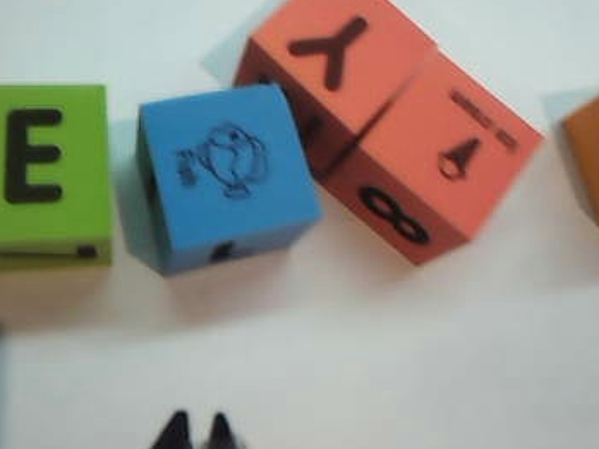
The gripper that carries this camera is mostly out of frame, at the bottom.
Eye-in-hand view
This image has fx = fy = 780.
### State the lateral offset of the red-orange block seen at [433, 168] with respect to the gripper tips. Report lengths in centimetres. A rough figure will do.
6 centimetres right.

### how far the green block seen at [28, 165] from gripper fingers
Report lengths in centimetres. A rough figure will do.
16 centimetres.

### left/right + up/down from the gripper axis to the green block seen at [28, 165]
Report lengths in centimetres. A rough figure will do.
7 centimetres left, 5 centimetres down.

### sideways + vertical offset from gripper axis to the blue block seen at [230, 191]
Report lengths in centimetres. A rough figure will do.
1 centimetre left, 6 centimetres down.

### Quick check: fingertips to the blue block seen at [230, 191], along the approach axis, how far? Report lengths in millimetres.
146 millimetres.

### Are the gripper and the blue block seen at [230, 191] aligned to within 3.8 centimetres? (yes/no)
No.

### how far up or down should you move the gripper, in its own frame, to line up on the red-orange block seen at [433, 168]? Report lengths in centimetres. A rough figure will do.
6 centimetres down.

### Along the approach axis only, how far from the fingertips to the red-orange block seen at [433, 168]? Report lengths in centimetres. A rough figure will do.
16 centimetres.

